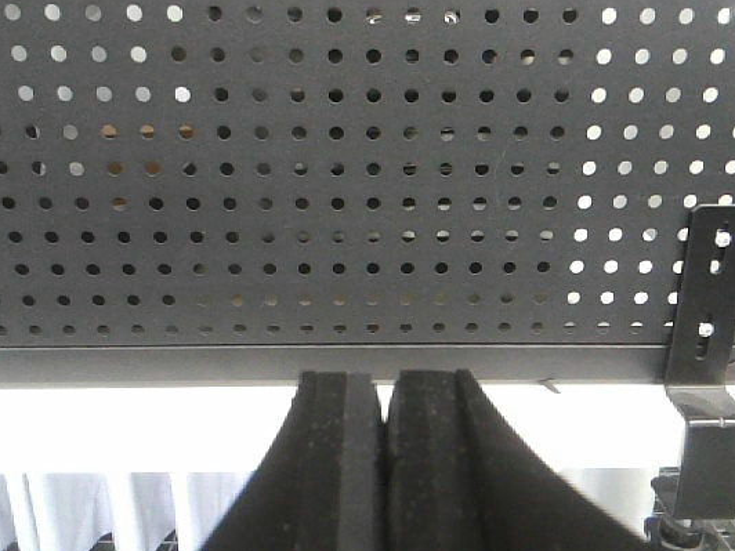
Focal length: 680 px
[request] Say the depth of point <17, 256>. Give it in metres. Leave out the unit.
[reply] 0.323
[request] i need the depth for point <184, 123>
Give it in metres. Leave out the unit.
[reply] 0.297
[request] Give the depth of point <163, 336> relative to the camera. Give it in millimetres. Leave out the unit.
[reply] 340
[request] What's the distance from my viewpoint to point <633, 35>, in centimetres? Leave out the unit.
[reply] 27.8
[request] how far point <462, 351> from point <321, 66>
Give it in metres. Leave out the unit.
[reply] 0.153
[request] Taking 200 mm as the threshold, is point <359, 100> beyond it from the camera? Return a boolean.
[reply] True
